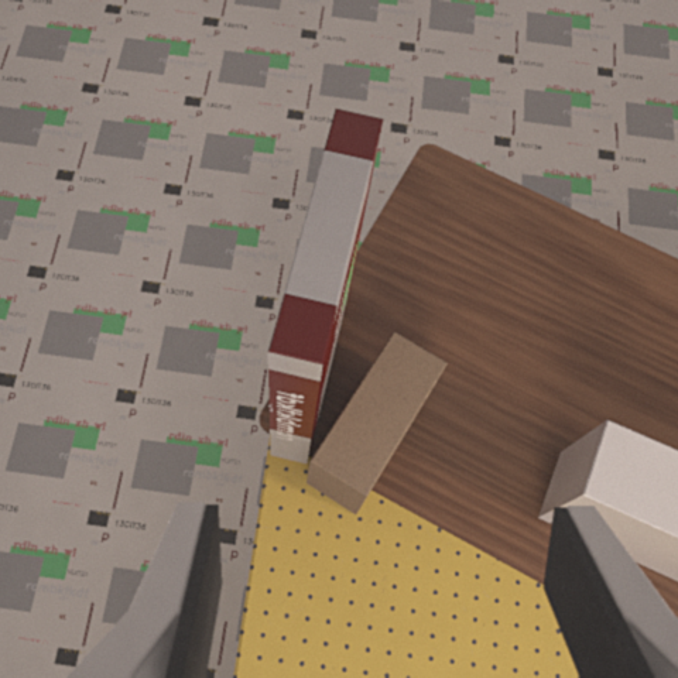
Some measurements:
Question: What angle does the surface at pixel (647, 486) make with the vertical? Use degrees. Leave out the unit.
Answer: 90

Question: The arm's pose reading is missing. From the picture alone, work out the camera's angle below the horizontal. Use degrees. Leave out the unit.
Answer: 68

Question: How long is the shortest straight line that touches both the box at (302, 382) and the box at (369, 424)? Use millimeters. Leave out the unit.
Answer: 6

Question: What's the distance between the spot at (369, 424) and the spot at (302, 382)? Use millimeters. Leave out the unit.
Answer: 102

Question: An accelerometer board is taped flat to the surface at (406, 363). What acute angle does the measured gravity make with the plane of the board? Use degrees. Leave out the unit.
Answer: 90

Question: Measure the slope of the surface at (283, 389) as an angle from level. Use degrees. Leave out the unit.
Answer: 90

